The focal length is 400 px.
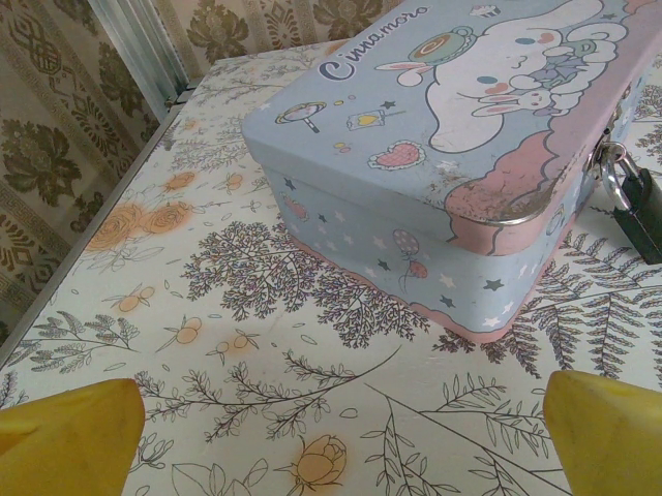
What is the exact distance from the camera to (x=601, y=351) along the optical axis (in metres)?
0.154

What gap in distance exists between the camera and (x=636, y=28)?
162mm

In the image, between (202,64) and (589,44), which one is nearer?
(589,44)

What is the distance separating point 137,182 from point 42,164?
0.093m

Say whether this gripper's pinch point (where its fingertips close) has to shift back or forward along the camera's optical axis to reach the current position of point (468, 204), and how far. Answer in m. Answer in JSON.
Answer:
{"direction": "forward", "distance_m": 0.024}

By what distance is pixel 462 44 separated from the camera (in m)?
0.183

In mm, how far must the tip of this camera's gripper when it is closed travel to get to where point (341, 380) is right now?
77

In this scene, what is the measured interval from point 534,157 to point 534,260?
0.142ft

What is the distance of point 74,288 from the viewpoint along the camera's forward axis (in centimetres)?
24.0

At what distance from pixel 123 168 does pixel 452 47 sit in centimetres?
35.4

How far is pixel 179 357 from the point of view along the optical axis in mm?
192

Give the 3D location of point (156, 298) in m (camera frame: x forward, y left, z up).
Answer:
(0.221, 0.098, -0.027)

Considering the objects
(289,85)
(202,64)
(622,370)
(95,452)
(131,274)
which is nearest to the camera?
(95,452)

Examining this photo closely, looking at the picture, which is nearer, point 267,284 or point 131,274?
point 267,284

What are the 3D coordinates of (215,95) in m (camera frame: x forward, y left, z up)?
(0.380, 0.113, 0.145)

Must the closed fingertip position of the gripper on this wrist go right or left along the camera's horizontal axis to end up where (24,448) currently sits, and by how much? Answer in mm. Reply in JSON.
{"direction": "left", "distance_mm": 52}

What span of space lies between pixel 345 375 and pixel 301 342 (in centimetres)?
2.7

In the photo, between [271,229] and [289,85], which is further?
[271,229]

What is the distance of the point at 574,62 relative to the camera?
6.12 inches

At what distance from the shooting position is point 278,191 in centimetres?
18.8

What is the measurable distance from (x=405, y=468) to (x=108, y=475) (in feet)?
0.321

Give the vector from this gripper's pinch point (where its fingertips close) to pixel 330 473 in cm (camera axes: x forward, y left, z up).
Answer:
(5.1, 0.3, -4.7)

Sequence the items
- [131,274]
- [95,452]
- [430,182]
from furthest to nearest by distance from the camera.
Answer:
[131,274] > [430,182] > [95,452]

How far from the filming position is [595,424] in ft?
0.252

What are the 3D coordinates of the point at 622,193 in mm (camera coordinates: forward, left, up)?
(160, -116, 22)

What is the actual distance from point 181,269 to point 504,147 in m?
0.181

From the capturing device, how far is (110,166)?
39.5 centimetres
